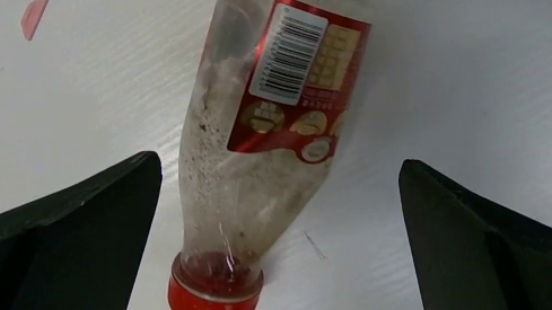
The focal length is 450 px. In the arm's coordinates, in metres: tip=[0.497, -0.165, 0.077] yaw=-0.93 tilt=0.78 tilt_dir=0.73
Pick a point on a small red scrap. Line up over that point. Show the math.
Small red scrap: pixel (34, 15)
Where the gripper would land: (282, 157)
Gap right in the picture ≈ -0.121 m
Gap up in the picture ≈ 0.057 m
Picture right, in the arm's axes = (cos(yaw), sin(yaw)) = (cos(-0.93), sin(-0.93)) = (0.598, -0.802)
Picture up, in the arm's axes = (-sin(yaw), cos(yaw)) = (0.802, 0.598)
Move = gap right × picture right + gap up × picture up = -0.121 × (0.598, -0.802) + 0.057 × (0.802, 0.598) = (-0.027, 0.131) m
Goal = tip + move = (0.497, -0.165) + (-0.027, 0.131) = (0.470, -0.034) m
Length of the move = √((-0.027)² + 0.131²) = 0.134 m
Lined up already (within 0.02 m)? 0.134 ≥ 0.02, so no
